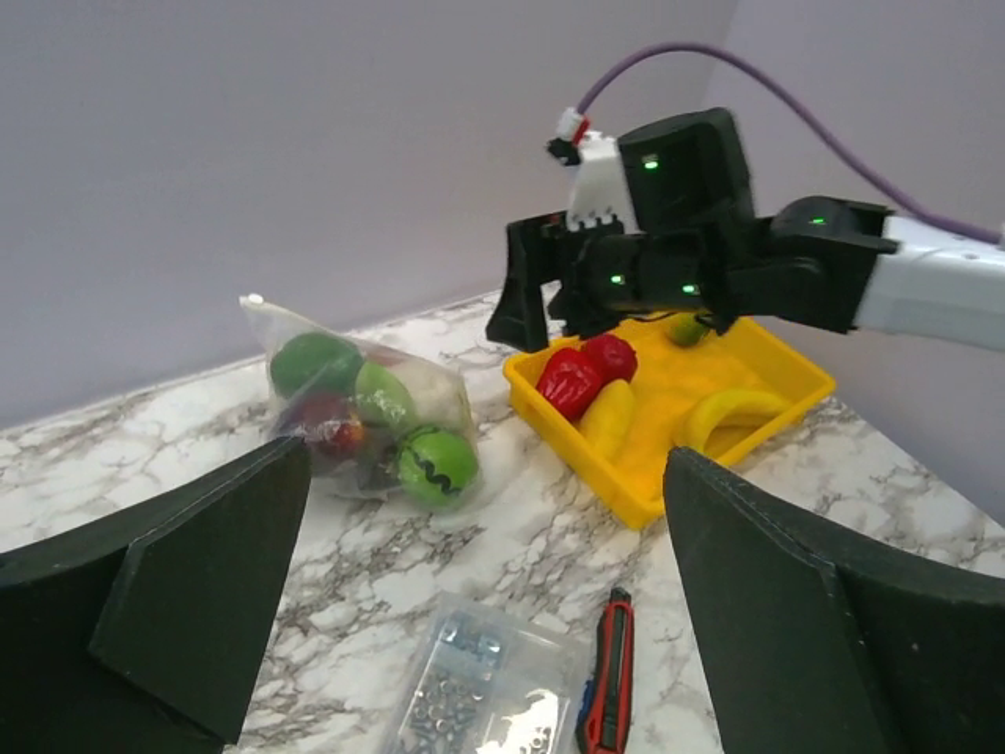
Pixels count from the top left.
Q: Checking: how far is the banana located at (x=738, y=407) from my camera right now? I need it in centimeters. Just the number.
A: 72.7
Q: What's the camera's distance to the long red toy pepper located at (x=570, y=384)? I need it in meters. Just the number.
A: 0.707
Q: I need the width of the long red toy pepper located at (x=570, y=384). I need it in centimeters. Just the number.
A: 6.5
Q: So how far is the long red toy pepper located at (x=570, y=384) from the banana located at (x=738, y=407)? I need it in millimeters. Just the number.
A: 204
